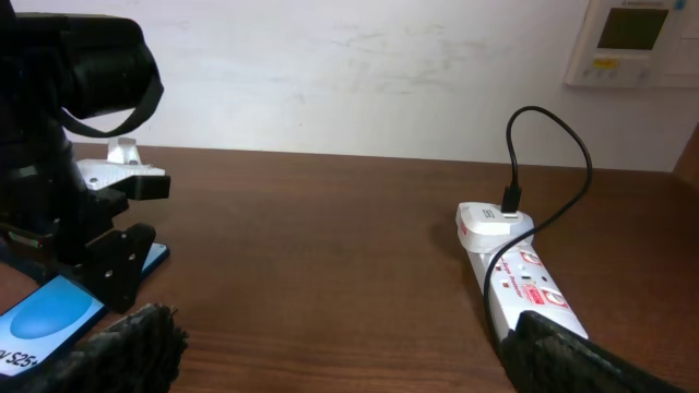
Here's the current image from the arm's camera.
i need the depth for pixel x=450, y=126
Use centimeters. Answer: About 59.7 centimeters from the camera.
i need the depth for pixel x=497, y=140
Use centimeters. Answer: About 60.5 centimeters from the camera.
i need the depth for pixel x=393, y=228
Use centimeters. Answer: About 43.4 centimeters from the camera.
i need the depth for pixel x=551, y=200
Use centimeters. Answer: About 51.7 centimeters from the camera.
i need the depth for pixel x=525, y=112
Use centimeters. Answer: About 58.1 centimeters from the camera.
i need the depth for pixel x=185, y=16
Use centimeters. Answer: About 52.8 centimeters from the camera.
